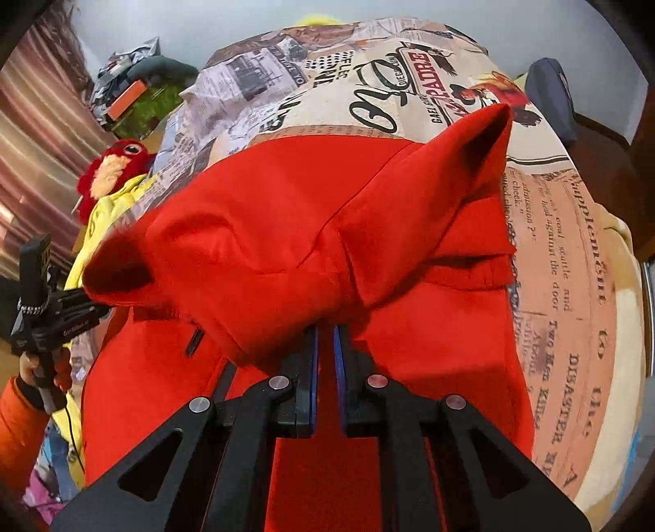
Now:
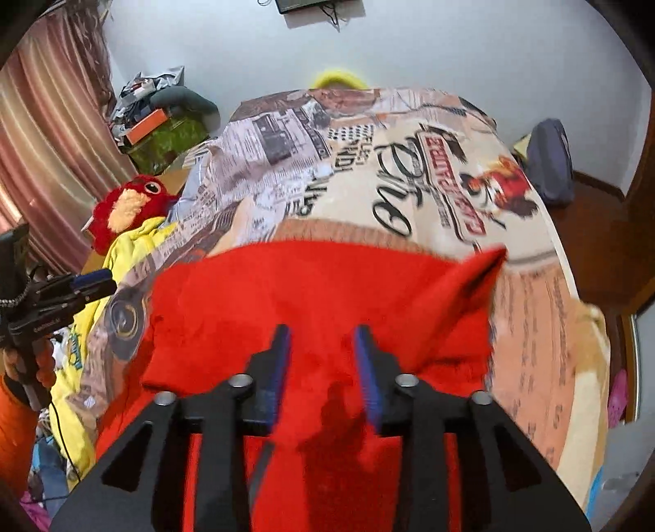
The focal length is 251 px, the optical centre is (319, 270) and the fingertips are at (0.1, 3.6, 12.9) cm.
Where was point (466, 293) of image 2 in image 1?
[465, 165]
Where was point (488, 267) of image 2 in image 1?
[490, 126]
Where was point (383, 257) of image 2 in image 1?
[360, 143]
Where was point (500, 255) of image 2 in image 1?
[504, 112]
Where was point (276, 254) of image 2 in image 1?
[241, 161]
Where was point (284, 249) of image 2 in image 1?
[250, 154]
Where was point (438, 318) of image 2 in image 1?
[431, 191]
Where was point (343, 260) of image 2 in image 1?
[313, 149]
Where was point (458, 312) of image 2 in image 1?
[462, 197]
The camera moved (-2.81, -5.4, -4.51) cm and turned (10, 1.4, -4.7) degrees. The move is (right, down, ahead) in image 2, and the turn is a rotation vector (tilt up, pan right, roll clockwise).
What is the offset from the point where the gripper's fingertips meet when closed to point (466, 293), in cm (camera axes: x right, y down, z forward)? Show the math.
In image 1: (465, 165)
Lens distortion: too large to triangulate
Depth ~ 18.4 cm
Right of the camera ~ 12.2 cm
Down from the camera ~ 1.9 cm
From the fingertips = (right, down, depth) - fingertips = (12.2, 1.9, 18.4) - (0.1, 3.6, 12.9) = (12.1, -1.7, 5.5) cm
Between the fingers? no
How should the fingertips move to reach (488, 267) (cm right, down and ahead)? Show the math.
In image 1: (490, 126)
Lens distortion: too large to triangulate
Depth ~ 17.0 cm
Right of the camera ~ 13.7 cm
Down from the camera ~ -0.2 cm
From the fingertips = (right, down, depth) - fingertips = (13.7, -0.2, 17.0) - (0.1, 3.6, 12.9) = (13.6, -3.8, 4.1) cm
Between the fingers? no
